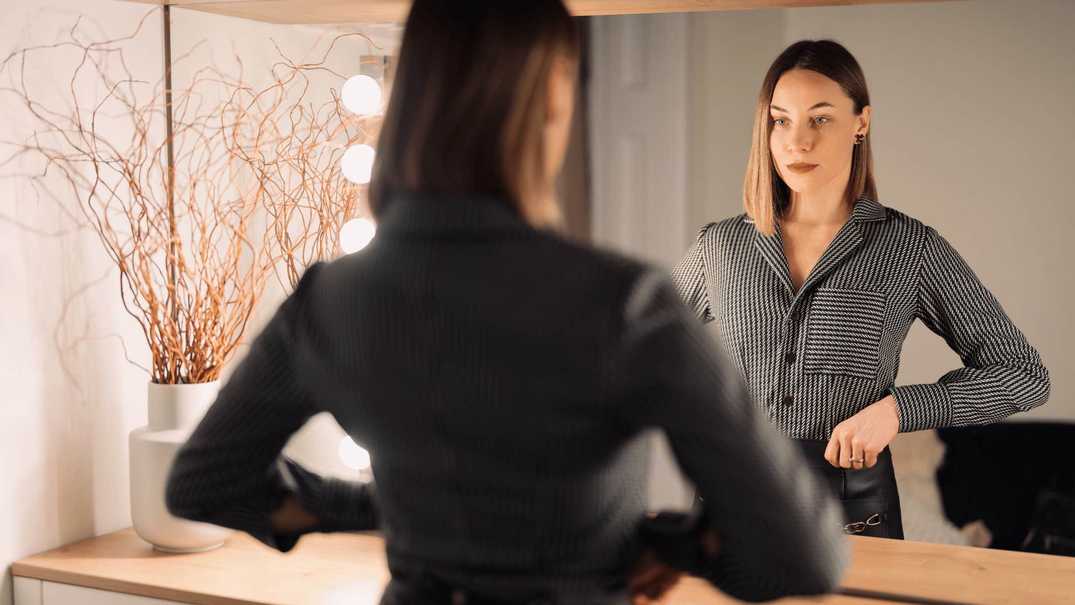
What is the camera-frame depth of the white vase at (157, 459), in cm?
149.2
